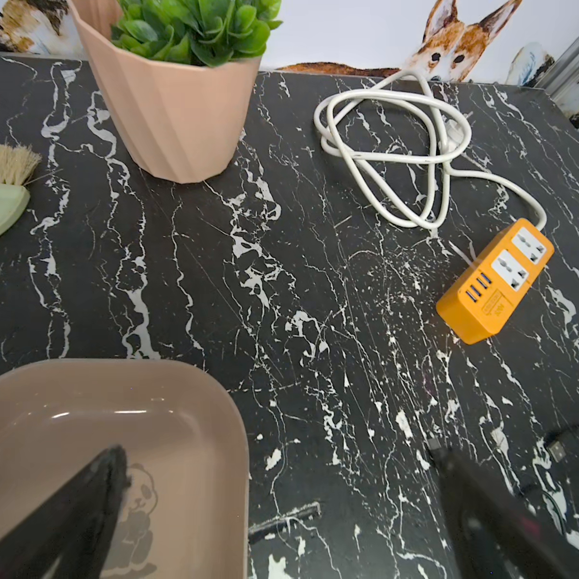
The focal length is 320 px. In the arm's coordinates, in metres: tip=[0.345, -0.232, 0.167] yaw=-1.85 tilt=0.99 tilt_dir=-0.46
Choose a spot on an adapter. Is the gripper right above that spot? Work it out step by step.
Adapter: at (477, 304)
Going straight down, the gripper lands at: (227, 468)
Offset right in the picture: about 0.218 m
Offset up in the picture: about 0.124 m
Picture right, in the arm's axes = (cos(yaw), sin(yaw)) = (cos(-1.85), sin(-1.85)) = (-0.276, -0.961)
Picture up, in the arm's axes = (-sin(yaw), cos(yaw)) = (0.961, -0.276)
Move = offset right * picture right + offset up * picture up = 0.218 * (-0.276, -0.961) + 0.124 * (0.961, -0.276) = (0.059, -0.244) m
Goal = tip + move = (0.345, -0.232) + (0.059, -0.244) = (0.404, -0.476) m
Distance to move = sqrt(0.059^2 + (-0.244)^2) = 0.251 m
Lined up (within 0.02 m)? 0.251 >= 0.02, so no
